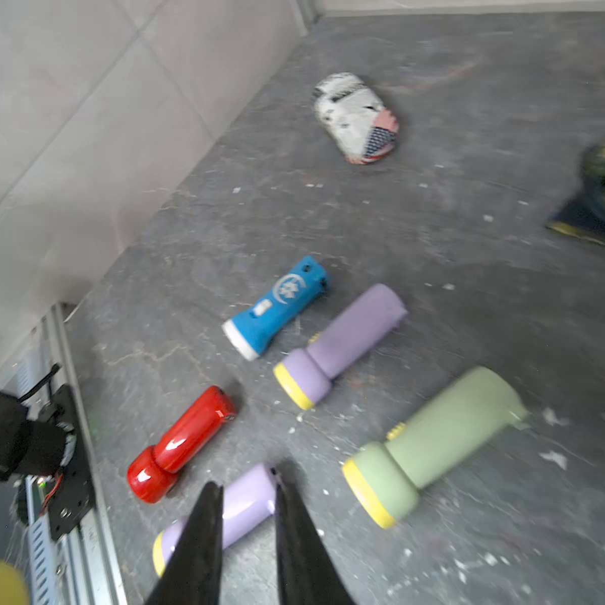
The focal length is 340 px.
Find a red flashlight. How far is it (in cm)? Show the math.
Location: (151, 475)
Endpoints: (135, 493), (224, 393)
Apparent size = √((224 - 135)² + (493 - 393)²) = 134 px
Real size ≈ 12.6 cm
Depth = focal length × real size / apparent size = 340 × 12.6 / 134 = 32.0 cm
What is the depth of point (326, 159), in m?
0.44
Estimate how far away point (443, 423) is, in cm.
22.5
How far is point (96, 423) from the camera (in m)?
0.47
